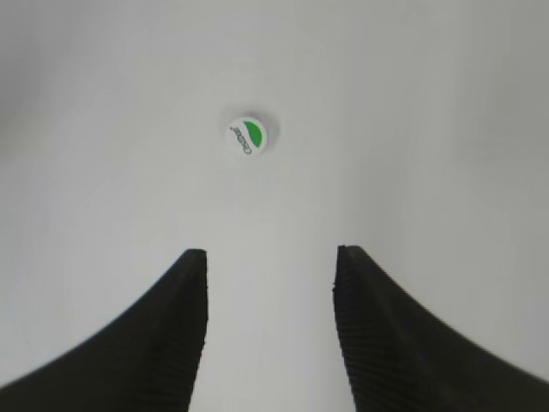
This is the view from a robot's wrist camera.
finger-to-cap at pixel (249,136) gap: 17.7 cm
